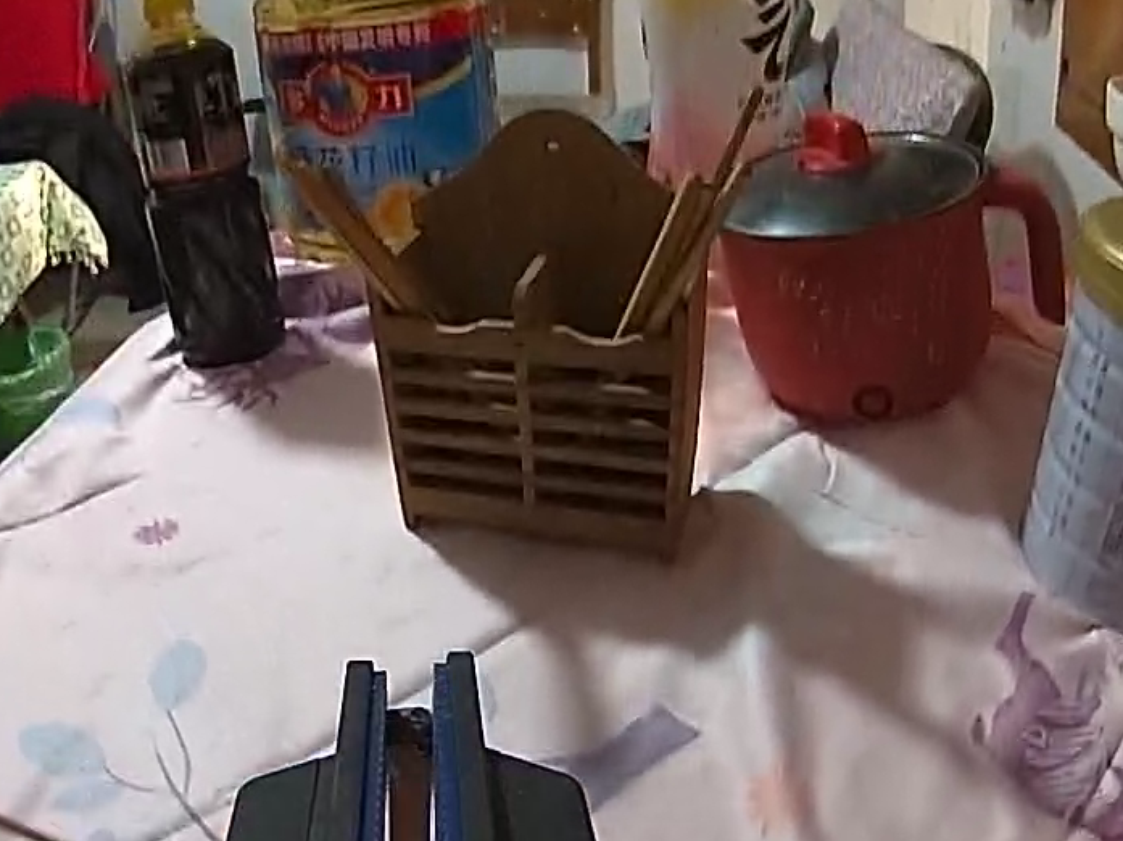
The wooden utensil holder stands 11 centimetres high.
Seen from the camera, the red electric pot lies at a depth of 47 centimetres.
